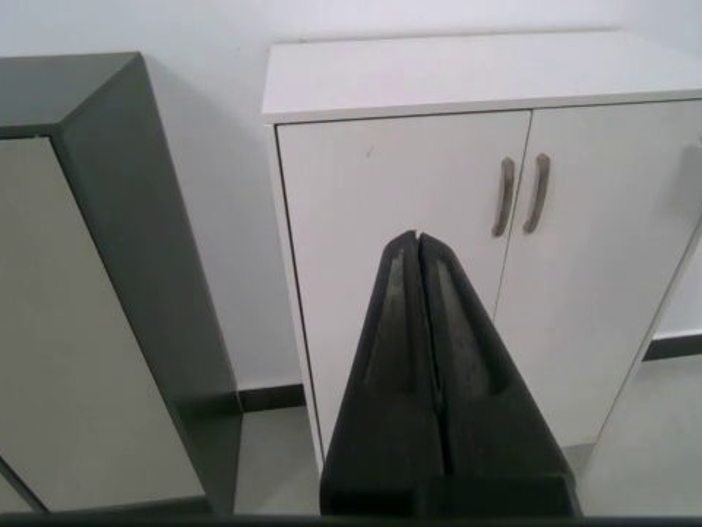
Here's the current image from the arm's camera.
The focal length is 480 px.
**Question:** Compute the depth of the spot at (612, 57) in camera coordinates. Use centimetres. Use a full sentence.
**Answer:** Seen from the camera, the spot at (612, 57) lies at a depth of 56.3 cm.

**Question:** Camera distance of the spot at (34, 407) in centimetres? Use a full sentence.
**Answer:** The spot at (34, 407) is at a depth of 63.1 cm.

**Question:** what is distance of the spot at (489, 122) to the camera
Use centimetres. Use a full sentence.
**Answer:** Seen from the camera, the spot at (489, 122) lies at a depth of 46.3 cm.

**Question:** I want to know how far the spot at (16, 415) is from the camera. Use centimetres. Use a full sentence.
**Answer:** Relative to the camera, the spot at (16, 415) sits at a depth of 63.5 cm.

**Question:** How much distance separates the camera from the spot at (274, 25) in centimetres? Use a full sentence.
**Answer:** Along the camera's viewing axis, the spot at (274, 25) is 65.6 cm out.

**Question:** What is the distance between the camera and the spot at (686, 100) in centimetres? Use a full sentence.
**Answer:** The camera sees the spot at (686, 100) at a depth of 47.0 cm.

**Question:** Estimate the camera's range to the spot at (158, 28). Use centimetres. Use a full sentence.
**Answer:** Looking through the camera, the spot at (158, 28) is about 64.7 cm away.

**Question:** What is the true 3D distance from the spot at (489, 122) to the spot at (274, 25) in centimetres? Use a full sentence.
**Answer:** In the real scene, the spot at (489, 122) and the spot at (274, 25) are separated by 35.6 cm, point to point.

